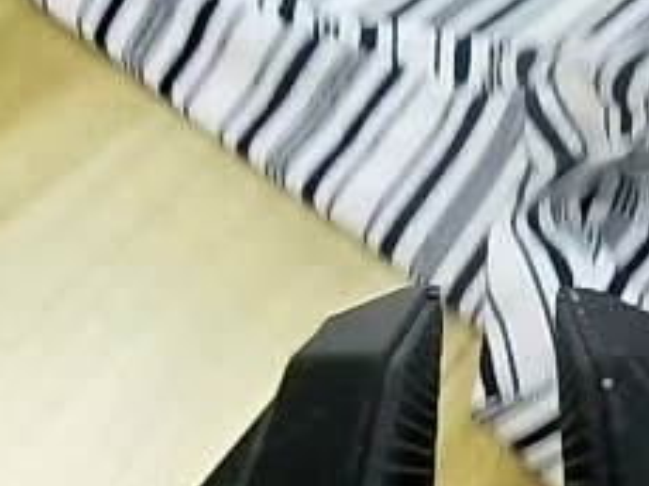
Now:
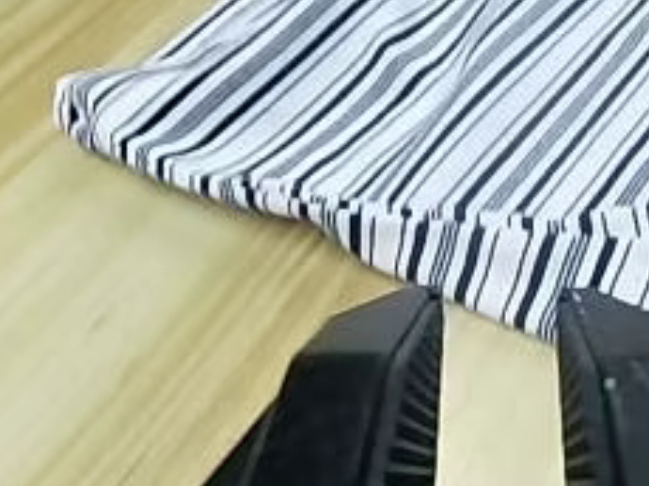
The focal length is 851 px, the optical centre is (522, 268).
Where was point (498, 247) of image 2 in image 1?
[236, 32]
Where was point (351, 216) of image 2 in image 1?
out of view
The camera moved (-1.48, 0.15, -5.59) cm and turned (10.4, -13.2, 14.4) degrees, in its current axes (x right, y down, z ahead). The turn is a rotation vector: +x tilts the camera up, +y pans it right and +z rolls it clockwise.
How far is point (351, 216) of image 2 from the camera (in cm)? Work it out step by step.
Match in image 1: out of view, so can't triangulate
Depth by eye ~ 25.1 cm
